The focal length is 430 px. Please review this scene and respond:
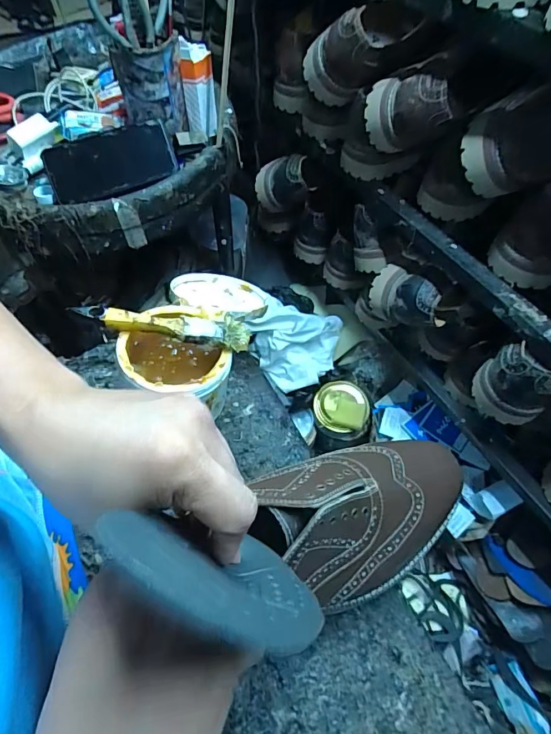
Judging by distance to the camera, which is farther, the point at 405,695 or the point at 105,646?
the point at 405,695

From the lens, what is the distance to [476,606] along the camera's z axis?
0.737m

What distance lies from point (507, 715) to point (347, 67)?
3.015 feet

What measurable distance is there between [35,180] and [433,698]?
2.329 feet

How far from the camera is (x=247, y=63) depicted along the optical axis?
31.70 inches

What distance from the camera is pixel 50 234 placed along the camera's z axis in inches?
20.70

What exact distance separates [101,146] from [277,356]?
1.524ft

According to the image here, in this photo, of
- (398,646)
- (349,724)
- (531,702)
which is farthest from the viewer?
(531,702)

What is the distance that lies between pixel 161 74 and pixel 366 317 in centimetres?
46.6

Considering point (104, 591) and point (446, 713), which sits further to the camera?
point (446, 713)

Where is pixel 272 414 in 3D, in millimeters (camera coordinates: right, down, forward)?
(-5, 49, 460)

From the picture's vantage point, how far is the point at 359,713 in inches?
12.42

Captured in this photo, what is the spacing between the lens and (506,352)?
0.518 meters

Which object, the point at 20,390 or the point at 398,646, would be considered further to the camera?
the point at 398,646

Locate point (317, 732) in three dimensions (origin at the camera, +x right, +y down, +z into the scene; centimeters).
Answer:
(2.7, 25.2, 30.4)

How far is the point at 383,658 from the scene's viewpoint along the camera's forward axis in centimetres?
33.9

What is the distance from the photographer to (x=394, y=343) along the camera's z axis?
0.748 m

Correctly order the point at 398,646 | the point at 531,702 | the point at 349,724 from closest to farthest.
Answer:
the point at 349,724 → the point at 398,646 → the point at 531,702

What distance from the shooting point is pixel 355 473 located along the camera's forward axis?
12.52 inches

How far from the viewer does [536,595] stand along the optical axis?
2.188ft

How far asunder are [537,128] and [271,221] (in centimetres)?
51.1

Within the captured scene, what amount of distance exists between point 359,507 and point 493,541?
0.534 metres

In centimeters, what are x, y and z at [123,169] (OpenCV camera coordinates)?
(-19.9, -25.8, 53.9)
